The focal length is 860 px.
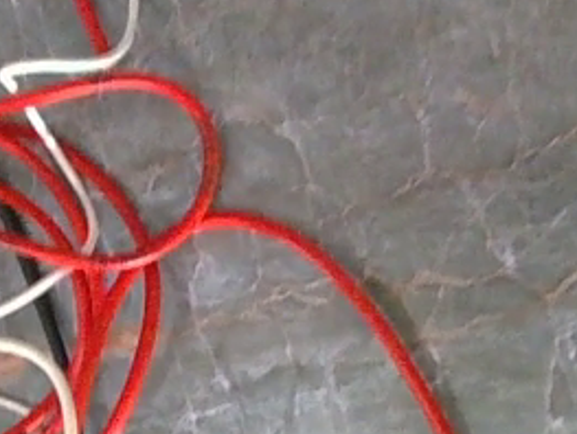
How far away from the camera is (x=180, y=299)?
180 millimetres

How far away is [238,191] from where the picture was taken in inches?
6.89

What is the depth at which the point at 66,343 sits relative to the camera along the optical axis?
18.8 centimetres

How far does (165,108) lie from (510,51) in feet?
0.23

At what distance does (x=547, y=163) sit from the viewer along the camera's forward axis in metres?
0.16

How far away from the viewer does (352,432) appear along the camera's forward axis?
0.560 ft

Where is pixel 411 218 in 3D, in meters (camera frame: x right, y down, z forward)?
(0.023, 0.000, 0.165)

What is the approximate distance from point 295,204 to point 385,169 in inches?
0.75

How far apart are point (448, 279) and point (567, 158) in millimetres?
30

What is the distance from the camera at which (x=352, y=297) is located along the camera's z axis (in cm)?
16.6

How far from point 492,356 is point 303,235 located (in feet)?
0.14

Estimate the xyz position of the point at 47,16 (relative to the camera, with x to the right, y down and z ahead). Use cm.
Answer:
(-5.3, -4.4, 18.6)

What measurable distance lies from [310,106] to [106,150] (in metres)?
0.05

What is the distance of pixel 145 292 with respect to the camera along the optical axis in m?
0.18

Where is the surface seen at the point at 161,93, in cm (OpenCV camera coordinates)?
(-2.7, -2.6, 17.9)

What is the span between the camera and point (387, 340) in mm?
165

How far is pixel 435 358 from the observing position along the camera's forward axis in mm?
165
